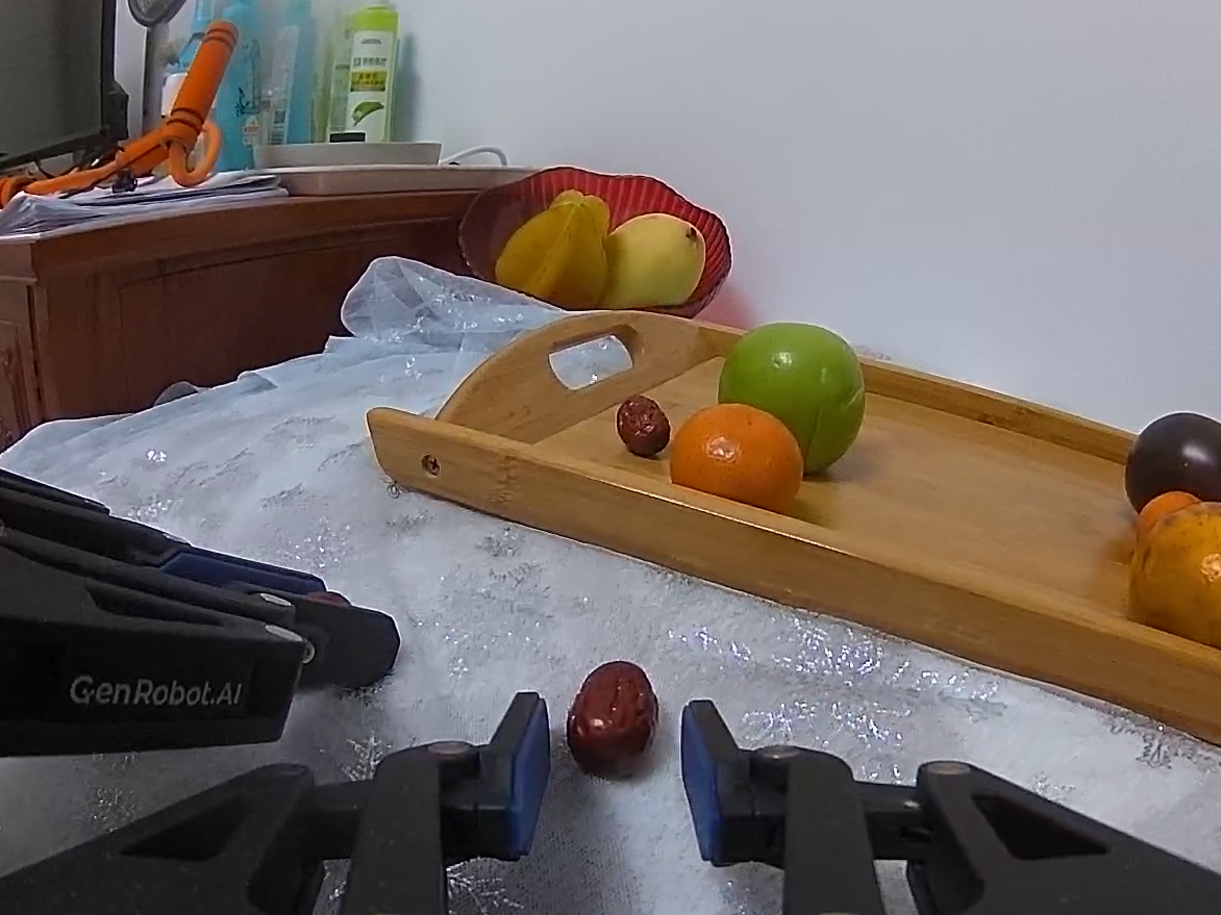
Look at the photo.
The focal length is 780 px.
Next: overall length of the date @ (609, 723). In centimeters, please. 2.7 cm
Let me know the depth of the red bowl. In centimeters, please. 61.2 cm
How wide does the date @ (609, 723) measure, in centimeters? 1.9 cm
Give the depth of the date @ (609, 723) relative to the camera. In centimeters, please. 16.1 cm
